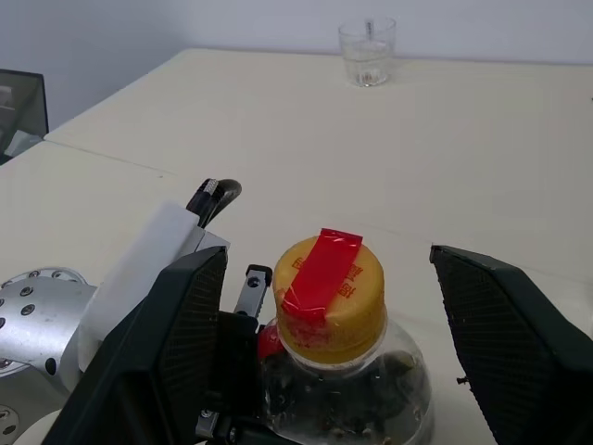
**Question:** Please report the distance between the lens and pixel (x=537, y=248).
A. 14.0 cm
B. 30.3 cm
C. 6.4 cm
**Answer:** B

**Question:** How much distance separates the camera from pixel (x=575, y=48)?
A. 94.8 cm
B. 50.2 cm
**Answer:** B

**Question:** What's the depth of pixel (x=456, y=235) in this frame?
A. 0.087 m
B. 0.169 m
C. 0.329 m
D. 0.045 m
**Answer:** C

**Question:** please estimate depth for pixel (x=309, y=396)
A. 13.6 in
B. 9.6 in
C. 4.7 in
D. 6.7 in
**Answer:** C

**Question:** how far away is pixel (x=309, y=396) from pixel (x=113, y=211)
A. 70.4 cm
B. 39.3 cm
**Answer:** B

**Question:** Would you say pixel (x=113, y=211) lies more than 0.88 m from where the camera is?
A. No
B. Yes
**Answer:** A

